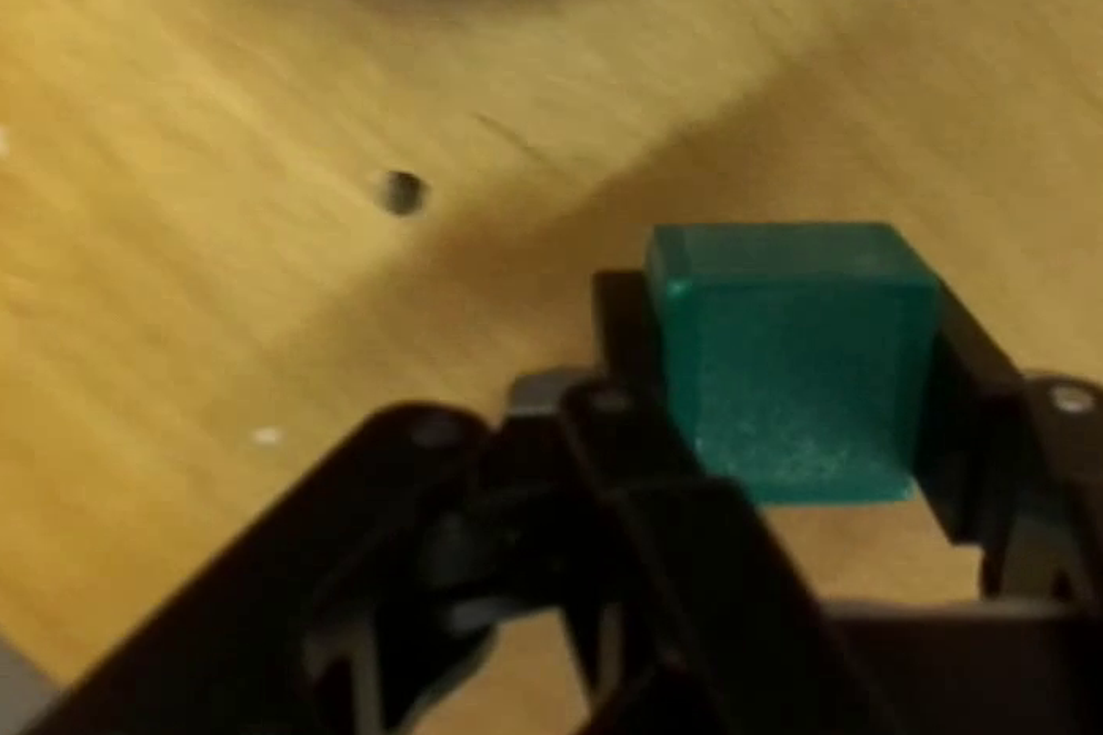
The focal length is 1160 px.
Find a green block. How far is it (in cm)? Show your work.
Pixel: (803, 373)
Edge pixels: (793, 225), (798, 505)
Apparent size = sqrt((798 - 793)**2 + (505 - 225)**2) = 280 px
Physical size ~ 3.9 cm
Depth = focal length * physical size / apparent size = 1160 * 3.9 / 280 = 16.2 cm
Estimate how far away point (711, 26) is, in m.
0.230
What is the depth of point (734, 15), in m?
0.229
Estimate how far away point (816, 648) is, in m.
0.082
